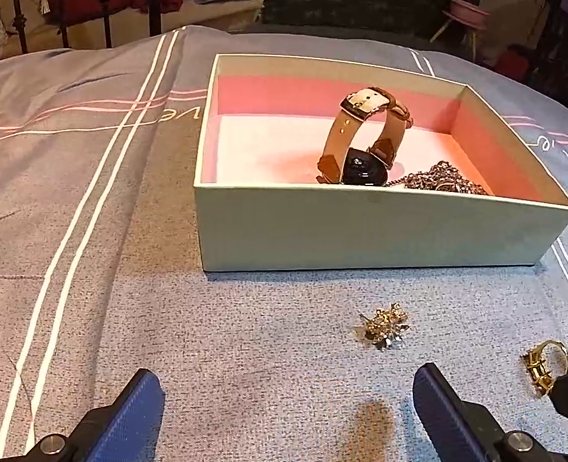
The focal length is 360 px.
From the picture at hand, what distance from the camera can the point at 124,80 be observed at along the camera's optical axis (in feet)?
1.063

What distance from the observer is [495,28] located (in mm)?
2318

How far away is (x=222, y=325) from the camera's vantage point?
141 mm

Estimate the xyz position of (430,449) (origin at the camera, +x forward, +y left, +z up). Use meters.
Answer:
(0.109, -0.055, -0.080)

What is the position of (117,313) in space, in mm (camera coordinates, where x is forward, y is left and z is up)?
(140, 72, -34)

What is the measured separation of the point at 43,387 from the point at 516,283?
0.793ft

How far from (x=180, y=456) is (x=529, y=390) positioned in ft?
0.501

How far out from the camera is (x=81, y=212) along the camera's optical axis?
0.192m

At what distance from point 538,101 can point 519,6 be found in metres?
2.765

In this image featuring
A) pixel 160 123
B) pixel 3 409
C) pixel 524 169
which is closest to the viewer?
pixel 3 409

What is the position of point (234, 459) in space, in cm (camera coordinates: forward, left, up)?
(10.2, 1.7, -7.5)

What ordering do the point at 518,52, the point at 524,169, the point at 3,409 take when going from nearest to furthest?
the point at 3,409 < the point at 524,169 < the point at 518,52

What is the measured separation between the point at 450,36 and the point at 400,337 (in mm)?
3130

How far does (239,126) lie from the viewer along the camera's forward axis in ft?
0.819

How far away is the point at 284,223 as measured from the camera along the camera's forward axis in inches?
5.64

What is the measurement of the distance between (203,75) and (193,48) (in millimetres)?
77

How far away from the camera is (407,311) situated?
0.509 ft

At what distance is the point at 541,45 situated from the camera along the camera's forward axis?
1.335 meters

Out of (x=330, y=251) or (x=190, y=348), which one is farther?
(x=330, y=251)

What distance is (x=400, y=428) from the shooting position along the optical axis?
11.5cm

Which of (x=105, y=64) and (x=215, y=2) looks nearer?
(x=105, y=64)

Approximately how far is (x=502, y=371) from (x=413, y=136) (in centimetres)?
19.4

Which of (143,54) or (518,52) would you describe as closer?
(143,54)
